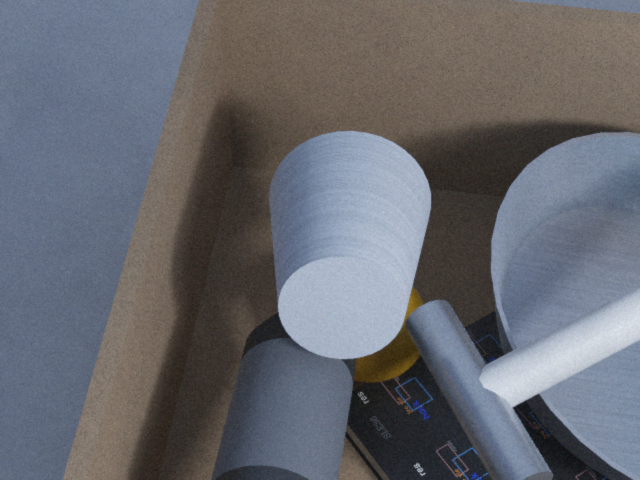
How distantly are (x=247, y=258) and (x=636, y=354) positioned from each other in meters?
0.26

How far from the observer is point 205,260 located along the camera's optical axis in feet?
2.88

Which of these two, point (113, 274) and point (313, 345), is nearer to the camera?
point (313, 345)

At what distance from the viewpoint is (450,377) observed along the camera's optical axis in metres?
0.69

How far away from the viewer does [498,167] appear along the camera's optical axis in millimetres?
912

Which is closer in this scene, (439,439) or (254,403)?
(254,403)

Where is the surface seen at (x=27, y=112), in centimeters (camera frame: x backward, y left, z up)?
(-98.2, 21.0, 9.2)

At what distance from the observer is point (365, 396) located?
32.11 inches

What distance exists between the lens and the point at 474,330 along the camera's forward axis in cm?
84.5

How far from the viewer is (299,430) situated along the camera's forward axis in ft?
2.19

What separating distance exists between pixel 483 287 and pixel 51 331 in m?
0.28

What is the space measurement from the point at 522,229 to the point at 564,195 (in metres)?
0.04

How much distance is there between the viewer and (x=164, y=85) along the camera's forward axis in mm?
1000

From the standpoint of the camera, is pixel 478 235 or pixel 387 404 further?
pixel 478 235

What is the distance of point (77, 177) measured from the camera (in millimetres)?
945

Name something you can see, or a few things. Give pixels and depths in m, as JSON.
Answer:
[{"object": "bottle", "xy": [285, 411], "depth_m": 0.674}]

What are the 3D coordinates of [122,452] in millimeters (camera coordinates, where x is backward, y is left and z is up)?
(-687, 99, -107)

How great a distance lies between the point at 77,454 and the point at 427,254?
1.138 feet
